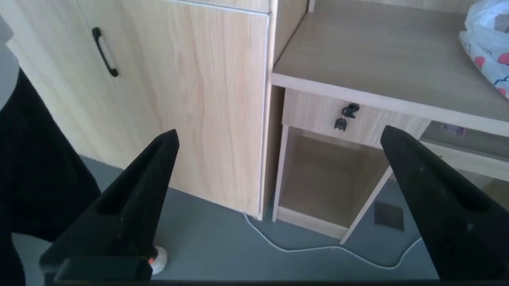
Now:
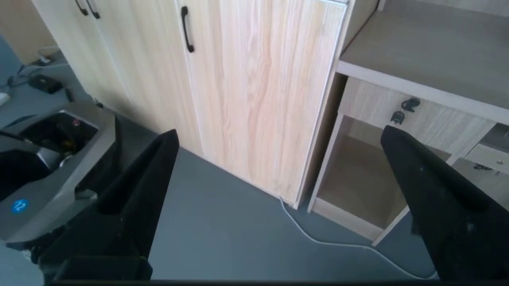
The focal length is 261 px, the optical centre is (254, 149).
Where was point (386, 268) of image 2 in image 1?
[356, 264]
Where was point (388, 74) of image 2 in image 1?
[323, 83]
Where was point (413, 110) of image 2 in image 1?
[353, 115]
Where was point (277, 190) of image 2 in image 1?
[237, 205]
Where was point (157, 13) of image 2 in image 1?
[66, 36]
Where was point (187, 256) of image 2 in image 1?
out of view
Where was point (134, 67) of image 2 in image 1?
[56, 97]
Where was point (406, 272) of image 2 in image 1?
[375, 264]
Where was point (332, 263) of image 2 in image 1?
[303, 270]
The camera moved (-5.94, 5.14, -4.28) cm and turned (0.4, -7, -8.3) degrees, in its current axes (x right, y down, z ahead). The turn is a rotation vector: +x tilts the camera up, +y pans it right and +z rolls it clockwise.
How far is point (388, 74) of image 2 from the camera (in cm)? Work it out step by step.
Match in image 1: (323, 83)
Lens distortion: small
Corrected for the turn = (323, 83) rotated by (-0.4, 7, 8.3) degrees = (367, 96)
Shift in y = 96 - 74 = 22 px
Pixels from centre = 96 - 149 = -53 px
Depth = (focal length * move down - pixels from centre * move ahead) / shift = (261 * 5.14 - (-53) * (-4.28)) / 22 = (1341.54 - 226.84) / 22 = 1114.7 / 22 = 50.7 cm
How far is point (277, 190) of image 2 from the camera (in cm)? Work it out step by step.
Match in image 1: (237, 205)
Lens distortion: small
Corrected for the turn = (237, 205) rotated by (-0.4, 7, 8.3) degrees = (261, 206)
Shift in x = 261 - 277 = -16 px
Pixels from centre = 261 - 254 = 7 px
Depth = (focal length * move right - pixels from centre * move ahead) / shift = (261 * (-5.94) - 7 * (-4.28)) / (-16) = (-1550.34 - (-29.96)) / (-16) = -1520.38 / (-16) = 95.0 cm
